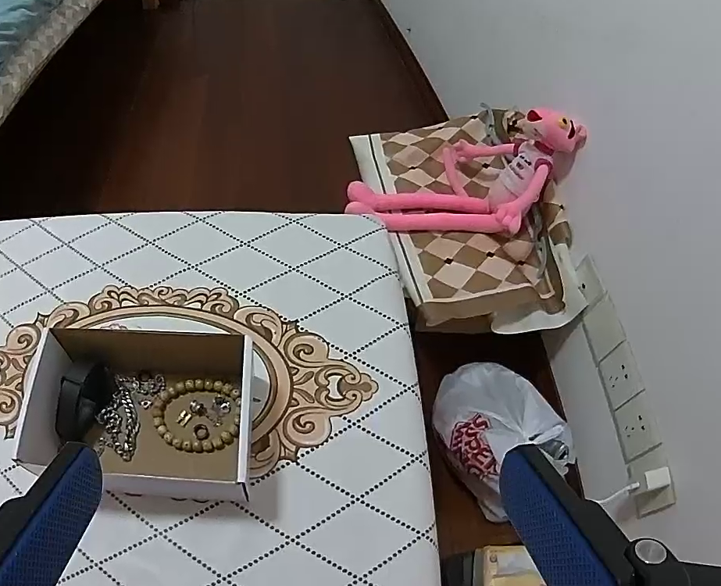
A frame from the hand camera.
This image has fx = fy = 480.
I'm trying to tell which is farther from the camera, point (154,399) or point (652,10). That's point (652,10).
Point (469,280) is it farther from camera than point (441,35)? No.
Distance of point (350,122) from the lens? About 1451 mm from the camera.
